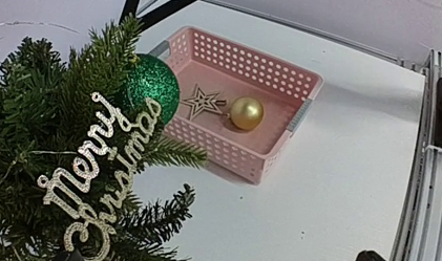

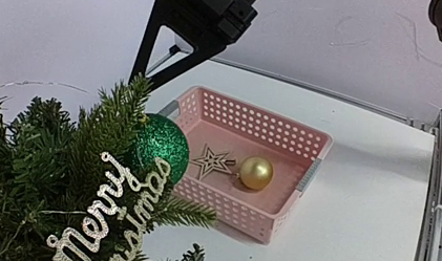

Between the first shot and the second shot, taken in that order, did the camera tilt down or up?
up
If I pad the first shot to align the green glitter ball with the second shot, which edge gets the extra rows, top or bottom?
top
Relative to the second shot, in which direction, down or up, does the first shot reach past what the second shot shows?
down
